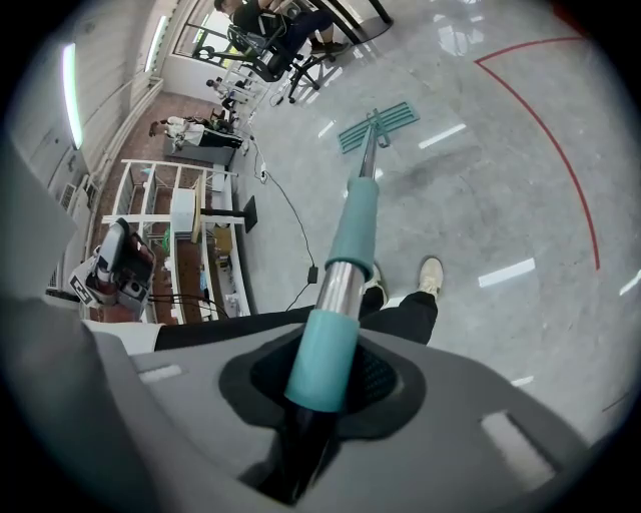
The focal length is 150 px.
- foreground pick, pixel (312, 266) vs pixel (428, 138): Pixel (428, 138).
- which nearer pixel (417, 164) or pixel (315, 150): Pixel (417, 164).
- camera-to-pixel (383, 253) distance: 715 mm.
- more distant: pixel (388, 180) or pixel (191, 258): Pixel (191, 258).
- pixel (388, 180) / pixel (428, 138) distance: 284 mm.
- 3D dist pixel (315, 150) to pixel (383, 253): 872 mm.
